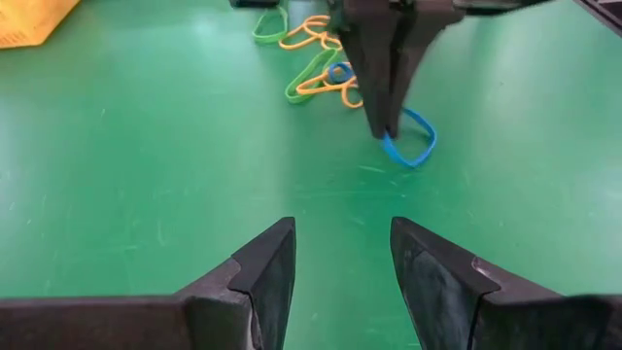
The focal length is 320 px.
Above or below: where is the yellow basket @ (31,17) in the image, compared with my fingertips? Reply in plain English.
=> The yellow basket @ (31,17) appears above the fingertips in the image.
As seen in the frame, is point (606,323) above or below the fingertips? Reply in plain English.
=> In the frame, point (606,323) is below the fingertips.
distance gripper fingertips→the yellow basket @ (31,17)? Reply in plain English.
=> approx 44.2 cm
